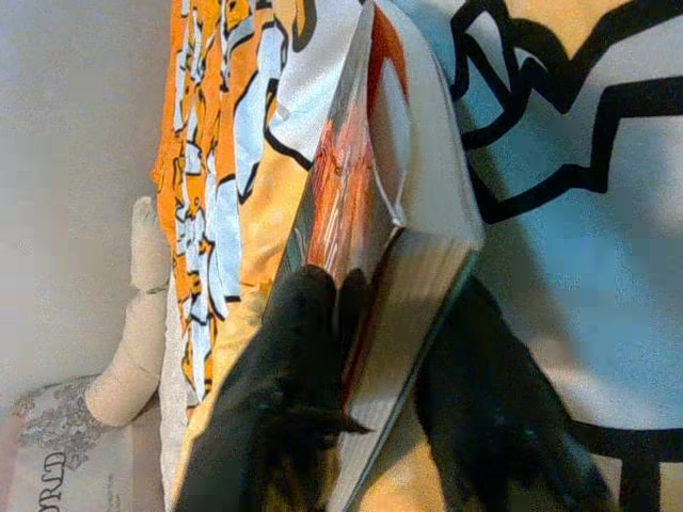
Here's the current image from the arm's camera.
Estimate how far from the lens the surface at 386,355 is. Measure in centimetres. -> 7.4cm.
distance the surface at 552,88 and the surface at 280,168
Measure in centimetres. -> 16.6cm.
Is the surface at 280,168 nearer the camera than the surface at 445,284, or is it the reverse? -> The surface at 445,284.
